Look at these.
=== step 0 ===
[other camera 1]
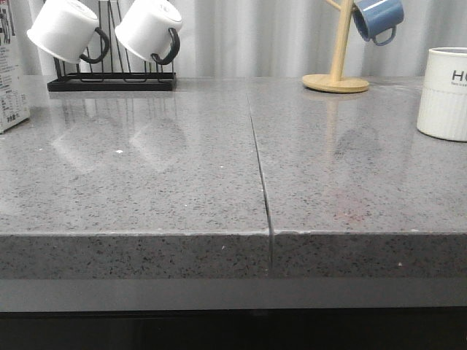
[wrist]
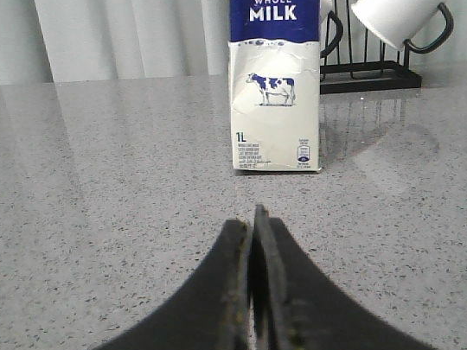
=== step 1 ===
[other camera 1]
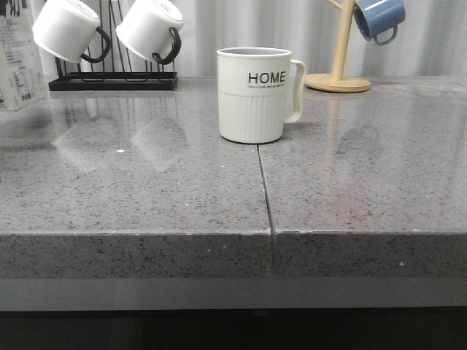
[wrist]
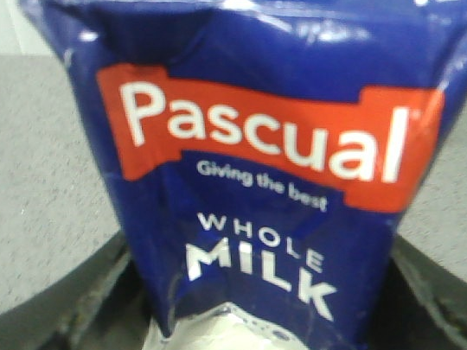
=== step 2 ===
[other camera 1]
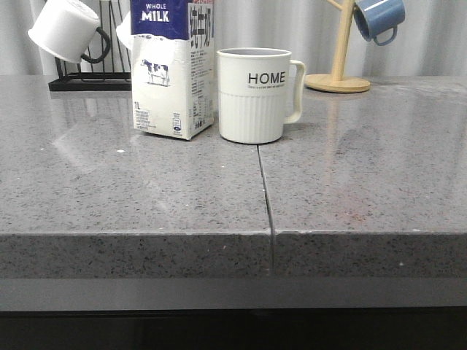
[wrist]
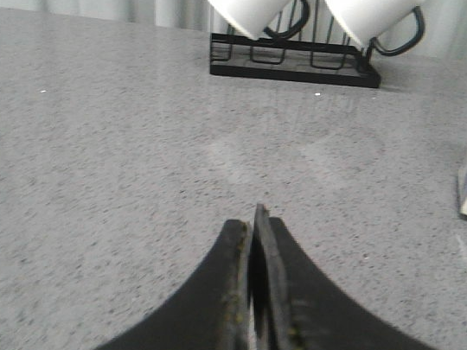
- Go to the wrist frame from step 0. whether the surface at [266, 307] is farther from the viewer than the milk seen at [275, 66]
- no
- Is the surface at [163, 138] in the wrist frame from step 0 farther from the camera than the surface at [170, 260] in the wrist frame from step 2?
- yes
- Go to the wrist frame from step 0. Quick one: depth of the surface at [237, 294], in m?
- 0.079 meters
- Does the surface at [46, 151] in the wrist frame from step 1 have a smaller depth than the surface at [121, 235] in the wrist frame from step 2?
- no
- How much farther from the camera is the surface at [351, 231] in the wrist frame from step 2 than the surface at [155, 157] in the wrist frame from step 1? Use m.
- 0.247 meters
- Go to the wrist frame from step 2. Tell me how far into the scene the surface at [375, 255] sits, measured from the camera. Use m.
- 0.299 meters
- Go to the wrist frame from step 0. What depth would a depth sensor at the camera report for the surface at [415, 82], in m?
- 0.579 meters
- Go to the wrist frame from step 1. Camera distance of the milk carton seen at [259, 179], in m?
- 0.069 meters
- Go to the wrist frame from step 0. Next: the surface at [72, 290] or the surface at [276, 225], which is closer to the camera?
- the surface at [276, 225]
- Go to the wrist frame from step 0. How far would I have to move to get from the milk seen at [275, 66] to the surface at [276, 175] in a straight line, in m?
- 0.095 meters
